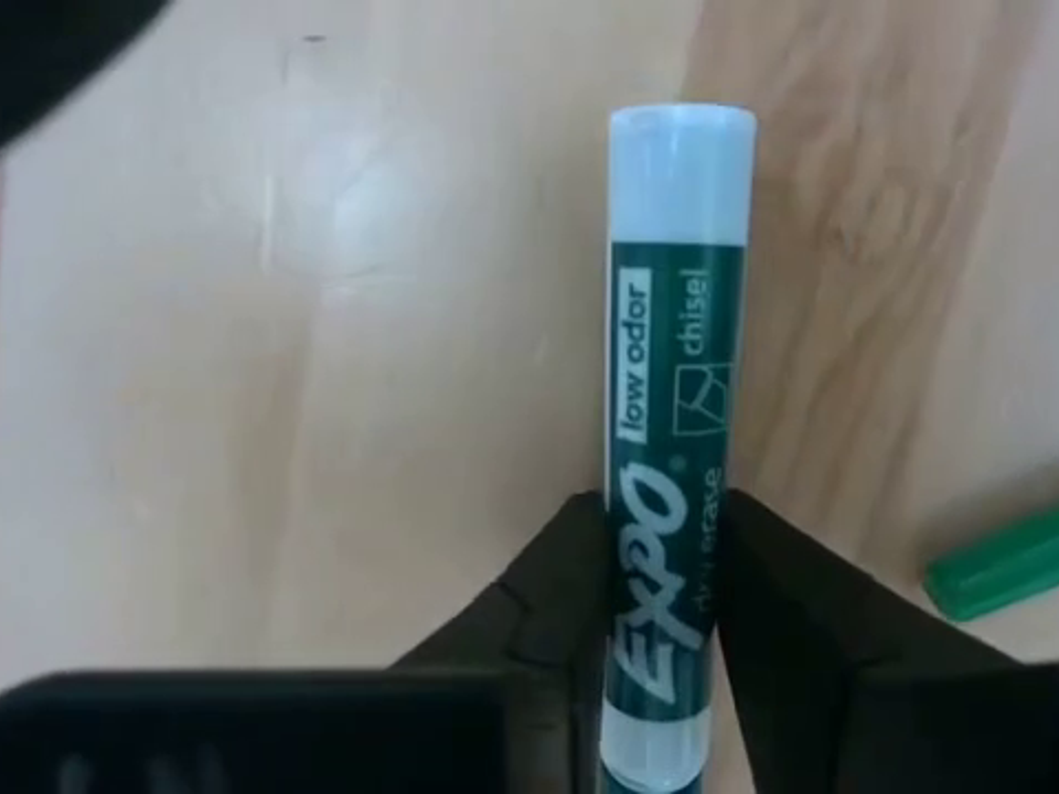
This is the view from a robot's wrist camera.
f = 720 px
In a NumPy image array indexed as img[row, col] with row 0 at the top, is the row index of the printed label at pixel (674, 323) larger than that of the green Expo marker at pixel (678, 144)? Yes
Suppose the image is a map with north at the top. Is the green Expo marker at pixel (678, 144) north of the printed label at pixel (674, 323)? Yes
